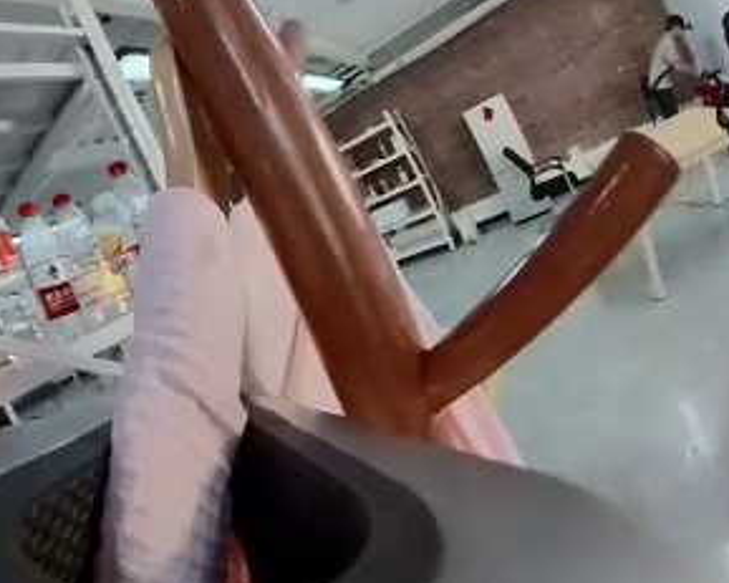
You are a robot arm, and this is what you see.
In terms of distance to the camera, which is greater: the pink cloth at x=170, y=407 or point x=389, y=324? point x=389, y=324
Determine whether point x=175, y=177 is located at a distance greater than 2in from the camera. Yes
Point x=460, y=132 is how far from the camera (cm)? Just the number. 486.2
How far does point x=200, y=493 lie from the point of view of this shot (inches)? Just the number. 3.4
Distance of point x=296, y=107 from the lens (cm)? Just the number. 10.4
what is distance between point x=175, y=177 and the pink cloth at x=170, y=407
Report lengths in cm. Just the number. 6.4
